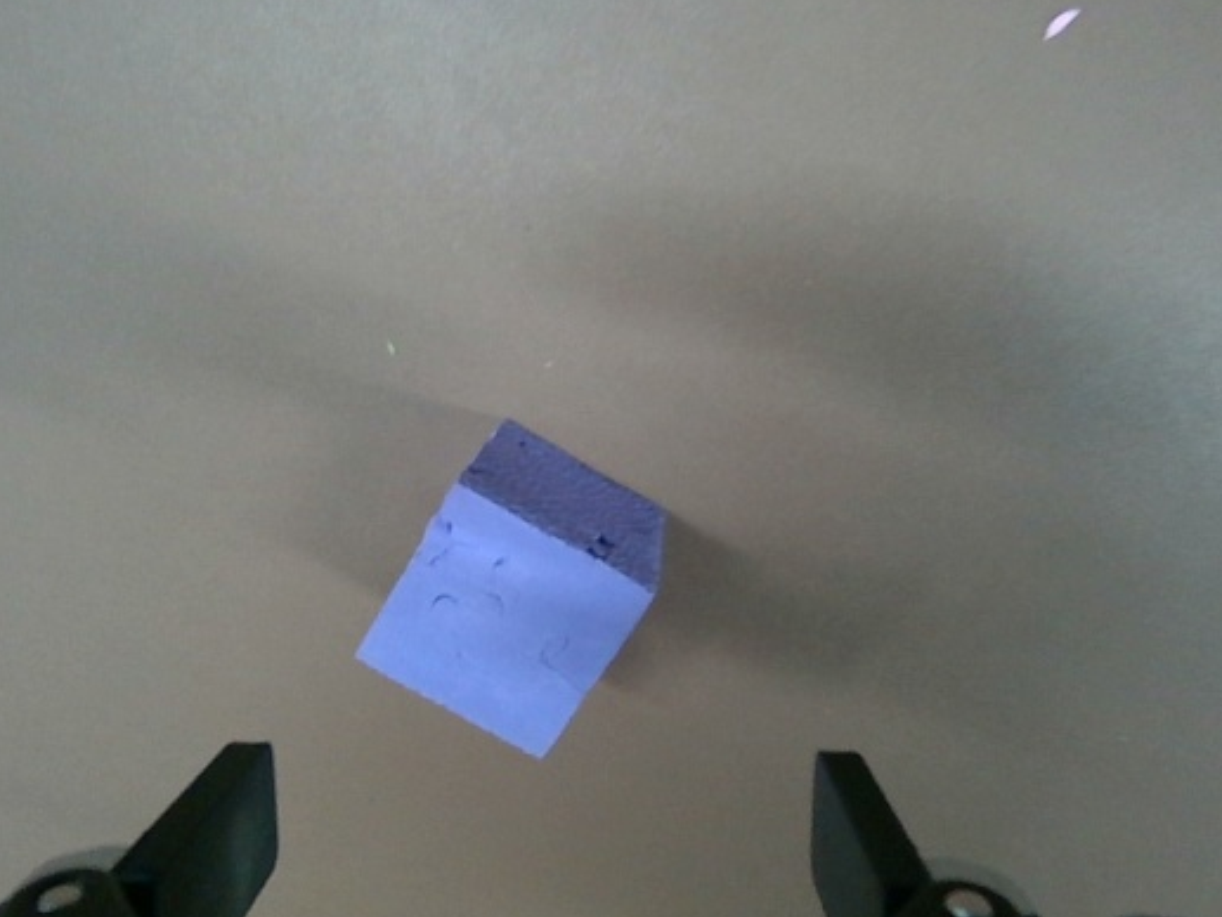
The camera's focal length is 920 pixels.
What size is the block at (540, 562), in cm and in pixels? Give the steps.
Real size ≈ 8.0 cm
Edges: (454, 710), (593, 472)
Apparent size = √((593 − 454)² + (710 − 472)²) = 276 px
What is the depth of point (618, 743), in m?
0.316
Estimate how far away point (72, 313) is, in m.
0.288
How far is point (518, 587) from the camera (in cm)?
23.8
